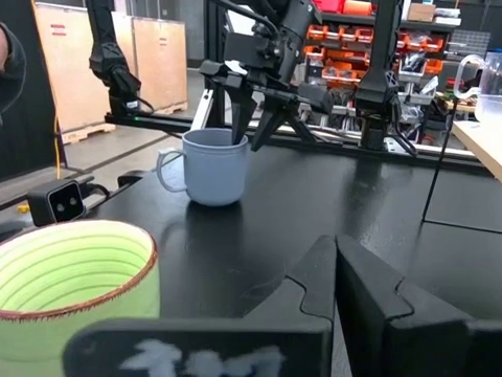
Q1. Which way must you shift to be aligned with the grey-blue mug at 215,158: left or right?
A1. left

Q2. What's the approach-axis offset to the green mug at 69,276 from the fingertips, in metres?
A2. 0.08 m

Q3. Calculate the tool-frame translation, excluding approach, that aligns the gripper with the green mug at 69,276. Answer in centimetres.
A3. 16 cm left / 7 cm down

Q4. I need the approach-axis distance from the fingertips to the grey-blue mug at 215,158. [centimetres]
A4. 31 cm

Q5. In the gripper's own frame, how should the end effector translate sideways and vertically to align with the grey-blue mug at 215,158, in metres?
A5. 0.12 m left / 0.06 m down

